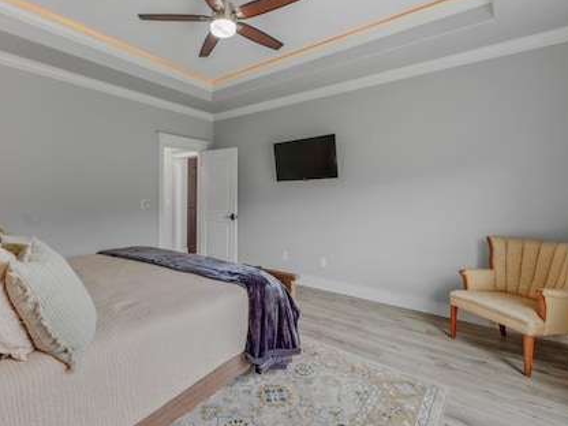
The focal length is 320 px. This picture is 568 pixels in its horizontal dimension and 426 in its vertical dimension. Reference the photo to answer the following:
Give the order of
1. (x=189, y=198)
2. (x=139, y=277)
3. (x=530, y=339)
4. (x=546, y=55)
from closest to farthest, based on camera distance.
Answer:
(x=139, y=277) → (x=530, y=339) → (x=546, y=55) → (x=189, y=198)

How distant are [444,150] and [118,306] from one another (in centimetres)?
323

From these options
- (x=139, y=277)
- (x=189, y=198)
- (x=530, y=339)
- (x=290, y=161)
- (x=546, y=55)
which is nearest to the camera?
(x=139, y=277)

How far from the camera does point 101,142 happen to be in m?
3.50

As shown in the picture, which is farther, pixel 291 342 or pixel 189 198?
pixel 189 198

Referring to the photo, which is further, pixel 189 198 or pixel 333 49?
pixel 189 198

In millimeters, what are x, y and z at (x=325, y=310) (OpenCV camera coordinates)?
(384, 1000, 3533)

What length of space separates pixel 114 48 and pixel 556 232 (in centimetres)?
433

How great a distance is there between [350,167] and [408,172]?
2.09 ft

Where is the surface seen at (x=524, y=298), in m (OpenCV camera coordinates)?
(1.84, 0.65, 2.90)

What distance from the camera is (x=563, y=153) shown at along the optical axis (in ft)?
9.82

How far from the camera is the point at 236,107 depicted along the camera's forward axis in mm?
4689

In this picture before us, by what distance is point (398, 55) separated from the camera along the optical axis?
126 inches

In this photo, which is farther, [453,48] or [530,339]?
[453,48]

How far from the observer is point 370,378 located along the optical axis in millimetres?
2297

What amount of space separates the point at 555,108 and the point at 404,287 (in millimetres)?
2036

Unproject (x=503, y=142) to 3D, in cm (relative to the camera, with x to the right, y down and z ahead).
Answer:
(190, -65, 319)

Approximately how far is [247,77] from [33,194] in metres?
2.71

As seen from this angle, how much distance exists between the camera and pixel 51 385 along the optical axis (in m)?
1.07

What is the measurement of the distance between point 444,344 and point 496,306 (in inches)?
20.5

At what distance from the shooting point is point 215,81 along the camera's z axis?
413 cm

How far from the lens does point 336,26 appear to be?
2.93 meters

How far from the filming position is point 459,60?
10.8 ft
